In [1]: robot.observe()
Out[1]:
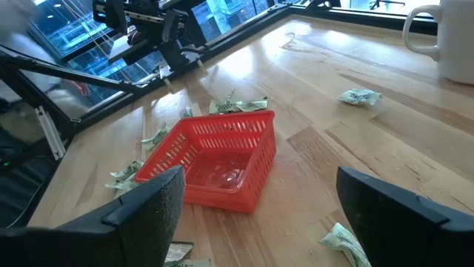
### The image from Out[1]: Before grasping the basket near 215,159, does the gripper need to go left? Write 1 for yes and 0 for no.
1

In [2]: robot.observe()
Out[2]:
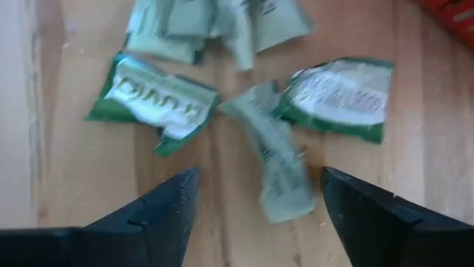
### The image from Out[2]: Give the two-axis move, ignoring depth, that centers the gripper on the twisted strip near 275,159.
That's 0.2 inches to the right and 0.3 inches up.

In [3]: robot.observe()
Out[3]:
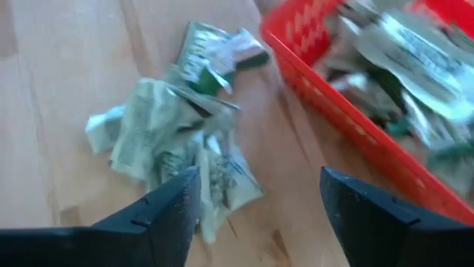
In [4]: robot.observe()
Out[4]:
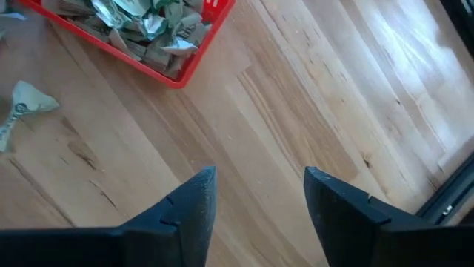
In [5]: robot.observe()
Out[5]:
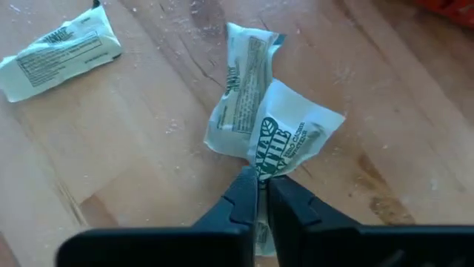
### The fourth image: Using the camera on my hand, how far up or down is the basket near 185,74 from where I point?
It's 1.3 inches up.

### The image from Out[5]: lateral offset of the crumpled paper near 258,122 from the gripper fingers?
Probably 0.1 inches to the left.

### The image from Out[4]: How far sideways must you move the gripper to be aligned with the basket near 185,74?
Best guess: 2.1 inches to the left.

